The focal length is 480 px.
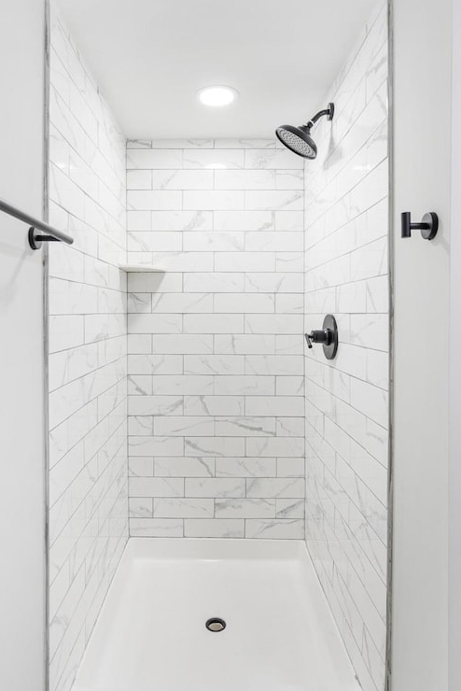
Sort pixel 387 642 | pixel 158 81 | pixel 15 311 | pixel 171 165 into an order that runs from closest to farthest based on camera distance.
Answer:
1. pixel 15 311
2. pixel 387 642
3. pixel 158 81
4. pixel 171 165

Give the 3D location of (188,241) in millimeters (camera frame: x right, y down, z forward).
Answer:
(-228, -569, 2628)

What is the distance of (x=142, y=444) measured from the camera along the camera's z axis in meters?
2.65

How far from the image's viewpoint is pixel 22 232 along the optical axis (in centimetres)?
120

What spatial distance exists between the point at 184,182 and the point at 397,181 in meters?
1.53

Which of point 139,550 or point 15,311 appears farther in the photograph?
point 139,550

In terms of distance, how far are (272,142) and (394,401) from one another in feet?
5.90

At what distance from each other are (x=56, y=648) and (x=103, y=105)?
6.70 ft

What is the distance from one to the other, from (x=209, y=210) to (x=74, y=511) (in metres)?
1.69

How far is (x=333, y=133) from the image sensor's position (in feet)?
6.48

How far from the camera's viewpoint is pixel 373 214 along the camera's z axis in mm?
1495

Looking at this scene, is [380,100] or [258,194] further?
[258,194]

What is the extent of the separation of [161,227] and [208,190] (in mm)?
324

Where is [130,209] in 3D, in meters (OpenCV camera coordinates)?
(-0.55, -0.74, 2.61)

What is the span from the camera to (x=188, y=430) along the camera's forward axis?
2.66m

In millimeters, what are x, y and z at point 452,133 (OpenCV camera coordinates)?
(463, -445, 1025)

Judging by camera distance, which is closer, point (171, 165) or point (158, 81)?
point (158, 81)

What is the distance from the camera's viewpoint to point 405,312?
4.18ft

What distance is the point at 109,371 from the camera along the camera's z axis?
221 cm

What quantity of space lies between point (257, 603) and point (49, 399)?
1480 millimetres

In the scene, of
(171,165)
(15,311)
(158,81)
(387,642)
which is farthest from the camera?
(171,165)

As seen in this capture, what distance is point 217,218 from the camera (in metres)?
2.63

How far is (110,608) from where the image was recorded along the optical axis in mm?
2081
